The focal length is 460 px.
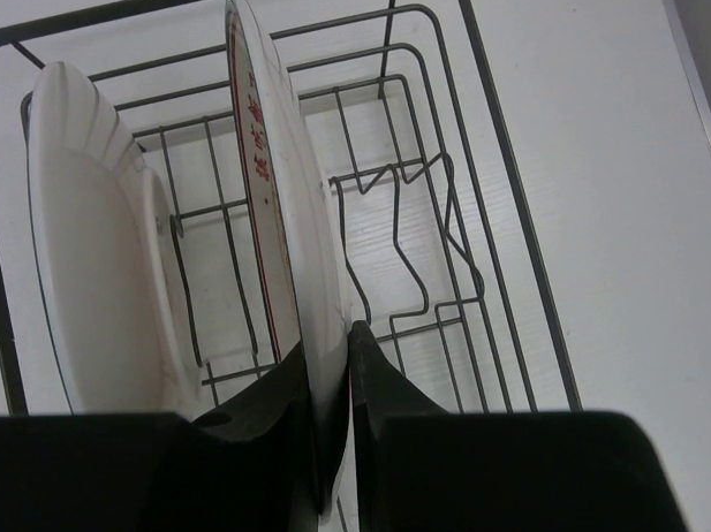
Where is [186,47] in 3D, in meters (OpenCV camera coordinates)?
(-0.124, -0.159, 0.333)

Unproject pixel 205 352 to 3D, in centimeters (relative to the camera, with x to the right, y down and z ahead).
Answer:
(-10.3, 6.0, 31.3)

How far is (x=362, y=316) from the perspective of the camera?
12.37 inches

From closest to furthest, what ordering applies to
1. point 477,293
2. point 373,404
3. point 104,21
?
point 373,404, point 104,21, point 477,293

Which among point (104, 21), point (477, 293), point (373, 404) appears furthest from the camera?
point (477, 293)

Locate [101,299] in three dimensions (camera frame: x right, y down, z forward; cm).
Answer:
(-7.2, 1.0, 12.9)

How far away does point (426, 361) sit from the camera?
1.021 feet

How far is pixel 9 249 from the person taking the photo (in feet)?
1.045

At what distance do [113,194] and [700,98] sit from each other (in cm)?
39.9

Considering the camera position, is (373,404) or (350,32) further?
(350,32)

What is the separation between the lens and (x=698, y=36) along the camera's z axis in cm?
34.8

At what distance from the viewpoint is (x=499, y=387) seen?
31.0 cm

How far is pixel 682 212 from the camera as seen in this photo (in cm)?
32.4

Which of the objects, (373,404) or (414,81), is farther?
(414,81)

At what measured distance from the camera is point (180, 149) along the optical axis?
324 mm

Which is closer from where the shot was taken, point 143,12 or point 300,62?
point 143,12

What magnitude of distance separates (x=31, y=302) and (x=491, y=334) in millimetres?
321

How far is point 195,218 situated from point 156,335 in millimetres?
179

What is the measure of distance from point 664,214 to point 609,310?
0.266ft

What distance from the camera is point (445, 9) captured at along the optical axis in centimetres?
33.6

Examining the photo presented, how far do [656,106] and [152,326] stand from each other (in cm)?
36.6

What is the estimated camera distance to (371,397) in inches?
3.16

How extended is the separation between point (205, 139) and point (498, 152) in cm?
20.9
